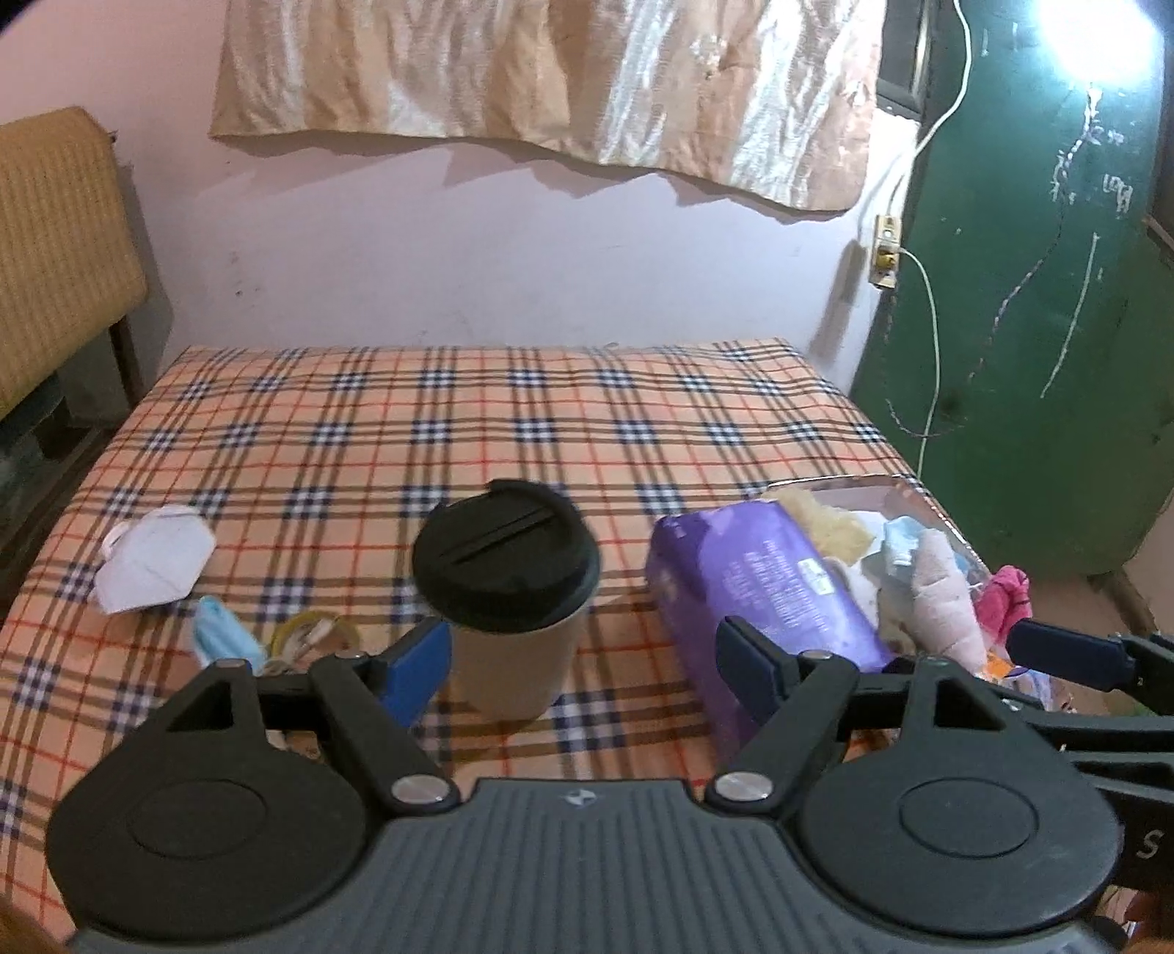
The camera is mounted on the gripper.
Query: Is the black lid small enough across to fit a 1.4 inches opening? Answer yes or no.
Result: no
Query: Guess how far the purple soft pack is from the lens.
Result: 12.1 inches
Query: How far into the scene is the white face mask, counting from the camera?
Result: 11.3 inches
Query: Find the depth of the black lid.
Result: 9.0 inches
